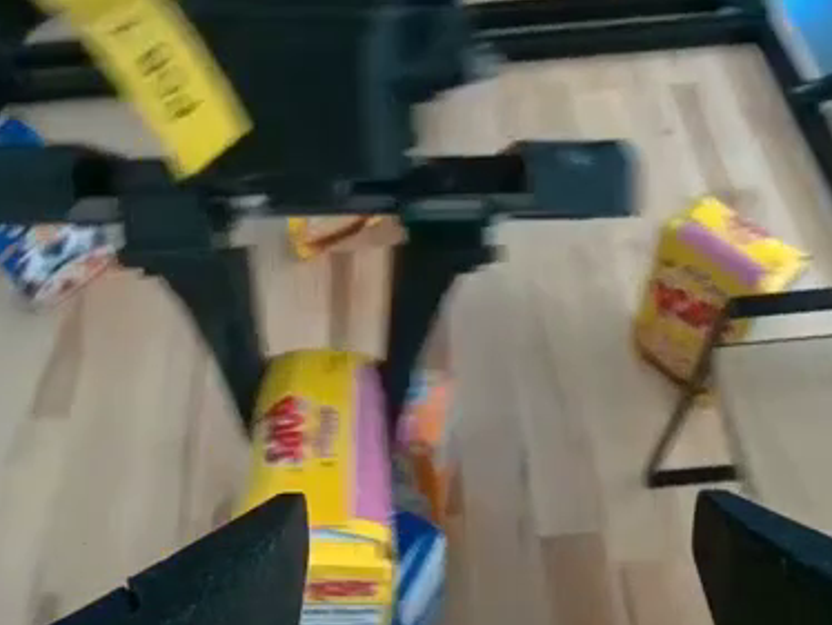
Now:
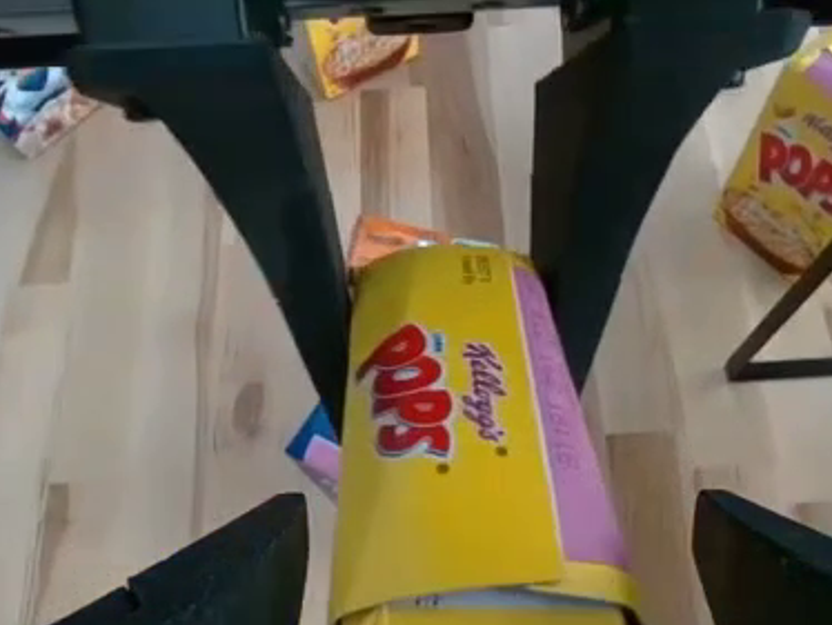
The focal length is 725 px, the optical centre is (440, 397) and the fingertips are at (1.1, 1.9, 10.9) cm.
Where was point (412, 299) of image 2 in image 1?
[295, 379]
